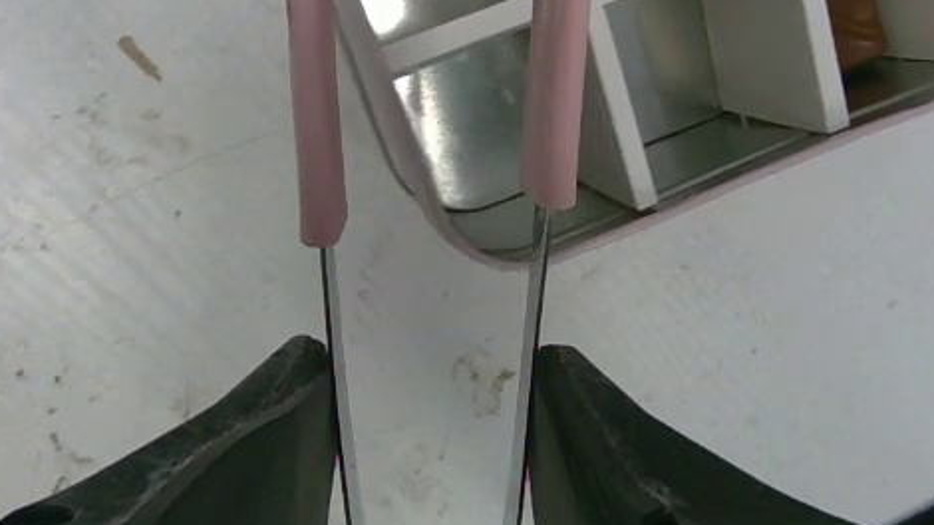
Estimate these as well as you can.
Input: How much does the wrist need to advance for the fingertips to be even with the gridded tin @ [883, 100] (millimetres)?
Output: Looking down the gripper's axis, the fingertips are behind the gridded tin @ [883, 100] by 69 mm.
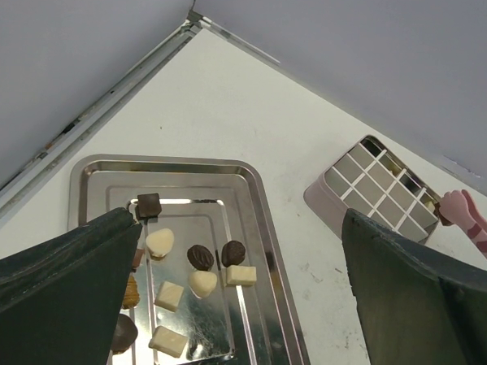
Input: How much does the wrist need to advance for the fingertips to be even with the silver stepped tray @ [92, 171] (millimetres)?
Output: Looking down the gripper's axis, the fingertips are behind the silver stepped tray @ [92, 171] by 205 mm.
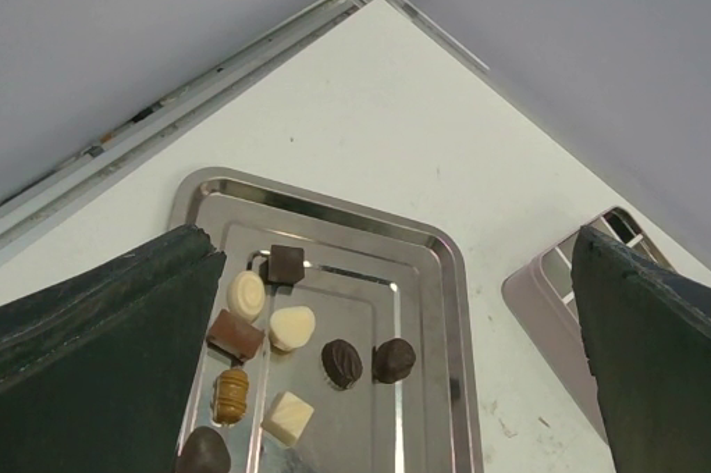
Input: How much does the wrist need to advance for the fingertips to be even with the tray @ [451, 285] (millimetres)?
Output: Looking down the gripper's axis, the fingertips are behind the tray @ [451, 285] by 178 mm.
